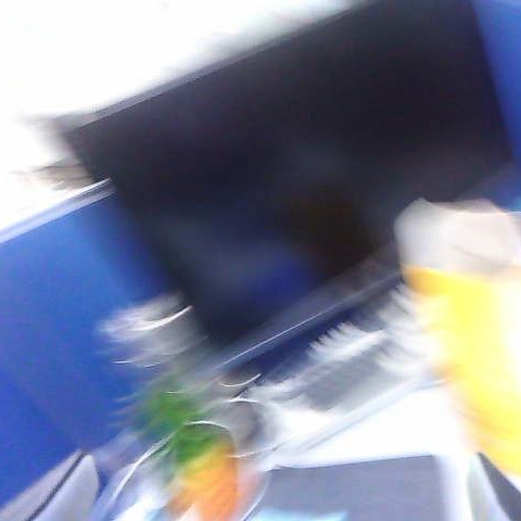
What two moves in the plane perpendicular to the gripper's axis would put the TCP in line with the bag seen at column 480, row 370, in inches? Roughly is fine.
right: 6 in, down: 10 in

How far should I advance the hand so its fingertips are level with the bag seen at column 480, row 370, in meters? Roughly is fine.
0.32 m

